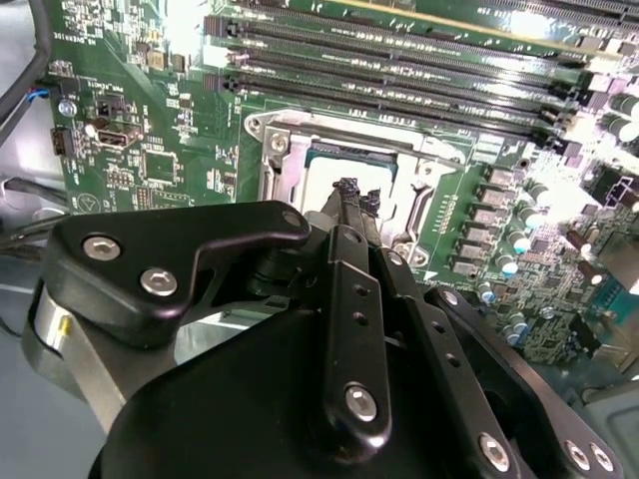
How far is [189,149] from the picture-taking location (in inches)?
7.46

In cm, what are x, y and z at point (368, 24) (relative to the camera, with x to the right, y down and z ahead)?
(2.0, -8.3, 15.3)

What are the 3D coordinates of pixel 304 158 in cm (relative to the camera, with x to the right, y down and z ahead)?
(-0.6, -3.6, 18.1)

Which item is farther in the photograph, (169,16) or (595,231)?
(595,231)

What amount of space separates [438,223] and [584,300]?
10.0 centimetres

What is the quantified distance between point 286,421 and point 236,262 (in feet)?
0.173

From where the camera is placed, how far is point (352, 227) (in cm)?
13.1

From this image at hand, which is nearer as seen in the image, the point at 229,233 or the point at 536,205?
the point at 229,233

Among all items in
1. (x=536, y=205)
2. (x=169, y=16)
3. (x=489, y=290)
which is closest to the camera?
(x=169, y=16)

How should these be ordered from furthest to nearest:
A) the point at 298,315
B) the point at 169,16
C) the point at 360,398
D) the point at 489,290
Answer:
the point at 489,290
the point at 169,16
the point at 298,315
the point at 360,398

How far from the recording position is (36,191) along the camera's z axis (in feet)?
0.728

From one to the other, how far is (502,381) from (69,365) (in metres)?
0.094

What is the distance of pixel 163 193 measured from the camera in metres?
0.203

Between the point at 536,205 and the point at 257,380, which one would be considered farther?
the point at 536,205

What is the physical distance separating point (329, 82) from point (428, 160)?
0.186ft

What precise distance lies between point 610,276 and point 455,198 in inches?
3.88

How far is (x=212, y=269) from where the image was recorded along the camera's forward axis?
0.092m

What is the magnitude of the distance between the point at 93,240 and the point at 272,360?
40 mm

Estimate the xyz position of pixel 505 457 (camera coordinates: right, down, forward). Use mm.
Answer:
(31, 36, 64)

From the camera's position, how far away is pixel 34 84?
16.1cm

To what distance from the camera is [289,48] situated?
6.33 inches

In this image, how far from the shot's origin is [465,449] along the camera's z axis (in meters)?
0.062

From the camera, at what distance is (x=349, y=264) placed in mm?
101
